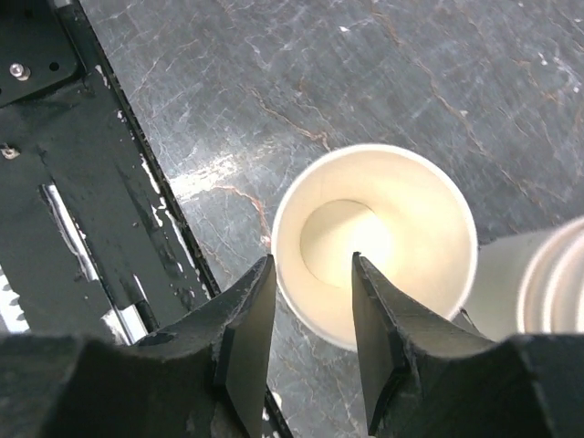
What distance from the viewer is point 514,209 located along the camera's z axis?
0.276 metres

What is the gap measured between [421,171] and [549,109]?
182 mm

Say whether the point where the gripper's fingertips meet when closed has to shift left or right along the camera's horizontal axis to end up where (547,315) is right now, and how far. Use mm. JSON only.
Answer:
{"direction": "right", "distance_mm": 91}

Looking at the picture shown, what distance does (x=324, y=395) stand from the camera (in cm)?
27.1

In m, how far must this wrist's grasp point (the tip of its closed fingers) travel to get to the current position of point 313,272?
0.123

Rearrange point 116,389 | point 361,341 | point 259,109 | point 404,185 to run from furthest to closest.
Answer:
point 259,109
point 404,185
point 361,341
point 116,389

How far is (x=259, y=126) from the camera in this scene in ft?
0.920

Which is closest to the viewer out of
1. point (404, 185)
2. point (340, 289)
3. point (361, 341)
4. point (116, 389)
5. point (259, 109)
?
point (116, 389)

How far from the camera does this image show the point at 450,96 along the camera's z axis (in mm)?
281

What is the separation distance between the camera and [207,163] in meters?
0.279

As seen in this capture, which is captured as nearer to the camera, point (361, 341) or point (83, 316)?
point (361, 341)

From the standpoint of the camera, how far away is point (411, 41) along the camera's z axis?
11.15 inches

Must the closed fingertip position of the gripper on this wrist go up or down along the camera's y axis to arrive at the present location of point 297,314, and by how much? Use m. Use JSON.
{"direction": "down", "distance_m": 0.021}

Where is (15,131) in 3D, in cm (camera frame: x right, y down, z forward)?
(-18.5, -5.9, 27.6)

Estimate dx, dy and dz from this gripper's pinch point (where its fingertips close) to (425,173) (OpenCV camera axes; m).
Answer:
(0.052, -0.037, 0.023)

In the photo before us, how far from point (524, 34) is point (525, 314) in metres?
0.229

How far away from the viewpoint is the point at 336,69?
0.282m

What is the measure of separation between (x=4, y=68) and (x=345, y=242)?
0.256 metres

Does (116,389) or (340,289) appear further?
(340,289)

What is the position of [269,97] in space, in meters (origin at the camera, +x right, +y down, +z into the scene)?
(-0.015, -0.086, 0.281)

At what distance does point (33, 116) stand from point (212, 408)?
0.287 metres

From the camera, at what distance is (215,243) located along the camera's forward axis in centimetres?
27.6

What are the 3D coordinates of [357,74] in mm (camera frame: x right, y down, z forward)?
(47, -104, 282)

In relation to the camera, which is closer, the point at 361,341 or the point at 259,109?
the point at 361,341

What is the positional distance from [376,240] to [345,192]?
51 millimetres

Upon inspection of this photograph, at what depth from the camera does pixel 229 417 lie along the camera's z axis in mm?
72

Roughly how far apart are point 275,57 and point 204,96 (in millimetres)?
57
